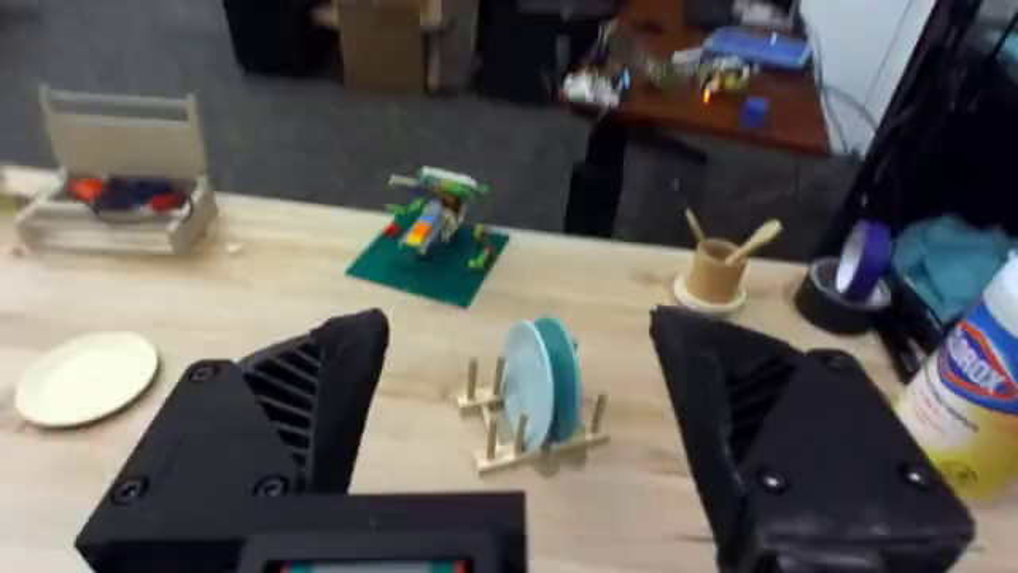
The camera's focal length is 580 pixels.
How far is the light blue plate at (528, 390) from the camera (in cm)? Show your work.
Physical size ≈ 10.9 cm
Edge pixels: (522, 322), (533, 449)
Apparent size = √((533 − 522)² + (449 − 322)²) = 127 px
Distance from the camera = focal length × physical size ÷ apparent size = 580 × 10.9 ÷ 127 = 49.8 cm
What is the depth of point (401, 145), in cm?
282.6
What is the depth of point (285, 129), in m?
2.88
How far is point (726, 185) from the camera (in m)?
2.73
